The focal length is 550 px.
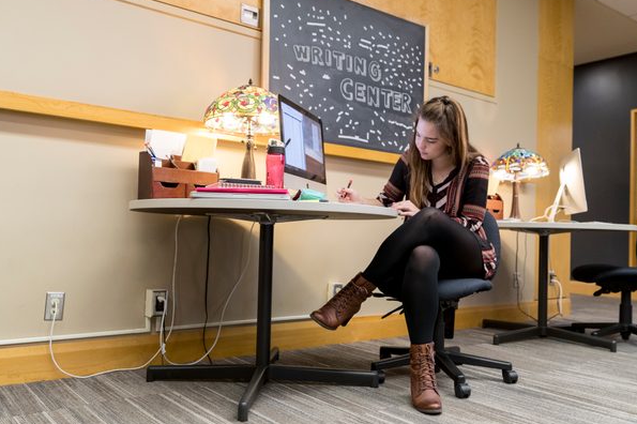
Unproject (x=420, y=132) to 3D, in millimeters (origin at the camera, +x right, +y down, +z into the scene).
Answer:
(409, -320, 2200)

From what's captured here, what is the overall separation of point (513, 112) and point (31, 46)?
10.5 ft

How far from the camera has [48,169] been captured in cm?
220

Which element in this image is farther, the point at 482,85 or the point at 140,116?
the point at 482,85

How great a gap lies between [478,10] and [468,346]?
7.68 feet

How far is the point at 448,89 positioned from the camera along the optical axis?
3.63 m

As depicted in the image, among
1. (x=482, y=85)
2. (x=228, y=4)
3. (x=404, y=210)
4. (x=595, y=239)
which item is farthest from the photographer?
(x=595, y=239)

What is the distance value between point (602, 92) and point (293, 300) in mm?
5138

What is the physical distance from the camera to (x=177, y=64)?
8.23 feet

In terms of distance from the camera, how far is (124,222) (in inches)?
93.0

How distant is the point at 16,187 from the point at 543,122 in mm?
3705

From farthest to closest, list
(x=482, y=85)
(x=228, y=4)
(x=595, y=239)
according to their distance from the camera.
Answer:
1. (x=595, y=239)
2. (x=482, y=85)
3. (x=228, y=4)

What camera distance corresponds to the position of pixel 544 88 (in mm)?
4341

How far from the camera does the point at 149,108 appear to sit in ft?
7.97

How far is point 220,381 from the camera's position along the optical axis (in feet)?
7.02

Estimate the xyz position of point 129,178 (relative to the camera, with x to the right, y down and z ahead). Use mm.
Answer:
(-808, -143, 2377)

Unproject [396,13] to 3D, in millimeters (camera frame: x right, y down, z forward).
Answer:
(475, -1202, 3330)

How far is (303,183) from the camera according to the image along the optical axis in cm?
214

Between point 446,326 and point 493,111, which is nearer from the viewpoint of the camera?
point 446,326

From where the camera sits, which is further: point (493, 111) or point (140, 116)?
point (493, 111)

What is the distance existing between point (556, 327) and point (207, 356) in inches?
92.7

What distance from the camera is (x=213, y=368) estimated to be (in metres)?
2.10

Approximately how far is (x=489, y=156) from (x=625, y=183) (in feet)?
9.68
